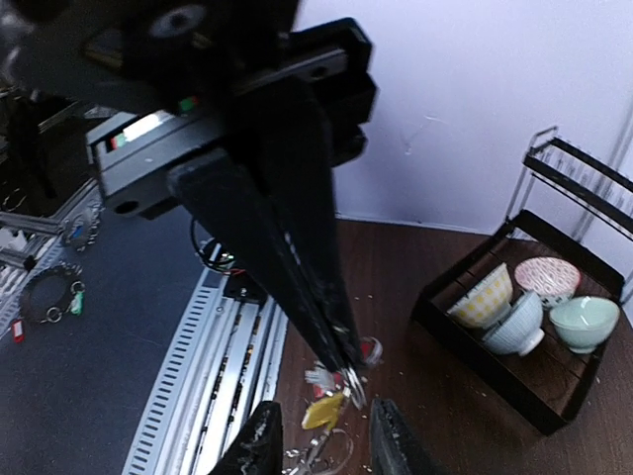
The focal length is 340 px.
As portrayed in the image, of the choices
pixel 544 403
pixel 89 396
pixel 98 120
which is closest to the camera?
pixel 544 403

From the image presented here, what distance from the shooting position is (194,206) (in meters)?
0.09

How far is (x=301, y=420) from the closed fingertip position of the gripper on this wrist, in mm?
324

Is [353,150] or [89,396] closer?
[353,150]

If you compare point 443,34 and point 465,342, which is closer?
point 465,342

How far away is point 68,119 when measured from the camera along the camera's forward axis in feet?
9.96

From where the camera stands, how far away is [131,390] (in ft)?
1.19

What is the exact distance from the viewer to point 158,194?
3.82 inches

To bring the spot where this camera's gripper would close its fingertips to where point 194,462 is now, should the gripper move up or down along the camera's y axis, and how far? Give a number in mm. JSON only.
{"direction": "down", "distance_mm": 208}

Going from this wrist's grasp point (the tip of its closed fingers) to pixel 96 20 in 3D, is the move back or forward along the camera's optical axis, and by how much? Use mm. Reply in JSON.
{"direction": "back", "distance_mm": 66}

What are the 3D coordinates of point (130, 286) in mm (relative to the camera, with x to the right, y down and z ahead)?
(-320, 87, 497)

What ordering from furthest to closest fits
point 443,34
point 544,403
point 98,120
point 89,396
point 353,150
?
point 98,120 > point 443,34 > point 89,396 > point 544,403 > point 353,150

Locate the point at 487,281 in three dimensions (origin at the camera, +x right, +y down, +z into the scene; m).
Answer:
(0.222, 0.063, 0.408)

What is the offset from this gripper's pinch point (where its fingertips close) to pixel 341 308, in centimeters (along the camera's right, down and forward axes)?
(0.5, -3.3, 0.6)

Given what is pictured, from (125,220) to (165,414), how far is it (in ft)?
1.44

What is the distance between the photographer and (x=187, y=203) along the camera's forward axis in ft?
0.28

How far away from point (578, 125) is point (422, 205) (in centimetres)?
40.8

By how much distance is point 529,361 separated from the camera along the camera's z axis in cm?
41.7

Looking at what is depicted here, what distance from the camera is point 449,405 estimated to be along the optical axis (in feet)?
1.26

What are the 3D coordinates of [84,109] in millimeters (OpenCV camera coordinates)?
(-2819, -1492, 3132)

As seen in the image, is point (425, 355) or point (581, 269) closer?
point (425, 355)

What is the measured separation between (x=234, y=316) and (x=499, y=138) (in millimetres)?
603

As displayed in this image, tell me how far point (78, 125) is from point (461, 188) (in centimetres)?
400.1

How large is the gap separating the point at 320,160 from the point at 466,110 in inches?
24.04

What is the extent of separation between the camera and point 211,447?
1.069 ft

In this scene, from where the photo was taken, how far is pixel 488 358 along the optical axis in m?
0.37

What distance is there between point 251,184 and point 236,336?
40.9cm
